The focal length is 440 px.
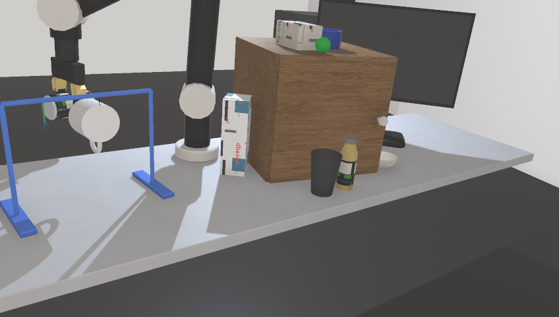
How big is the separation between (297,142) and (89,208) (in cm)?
51.9

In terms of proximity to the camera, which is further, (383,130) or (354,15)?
(354,15)

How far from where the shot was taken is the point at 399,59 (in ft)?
4.952

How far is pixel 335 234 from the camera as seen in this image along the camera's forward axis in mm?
2245

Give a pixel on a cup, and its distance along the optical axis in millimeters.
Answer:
(323, 171), 1084 millimeters

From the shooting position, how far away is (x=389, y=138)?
1.599 metres

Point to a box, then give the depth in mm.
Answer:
[298,35], 1128 mm

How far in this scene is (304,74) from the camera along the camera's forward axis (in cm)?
108.6

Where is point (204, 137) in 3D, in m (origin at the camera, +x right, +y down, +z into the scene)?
(-0.216, -0.059, 1.263)

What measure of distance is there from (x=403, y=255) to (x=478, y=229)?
59.3cm

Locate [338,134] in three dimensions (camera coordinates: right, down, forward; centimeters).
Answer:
(15.9, -6.5, 119.2)

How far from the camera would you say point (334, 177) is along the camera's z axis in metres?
1.103

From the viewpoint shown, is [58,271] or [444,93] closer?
[58,271]

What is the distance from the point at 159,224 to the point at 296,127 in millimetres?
421

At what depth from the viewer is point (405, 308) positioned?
176.1 centimetres

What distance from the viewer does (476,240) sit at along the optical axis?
2.321 metres

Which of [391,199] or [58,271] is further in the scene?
[391,199]

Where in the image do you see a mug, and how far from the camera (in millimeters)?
(94, 121), 939 millimeters

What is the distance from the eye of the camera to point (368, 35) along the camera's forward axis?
4.928 ft

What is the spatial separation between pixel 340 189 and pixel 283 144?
0.635 feet
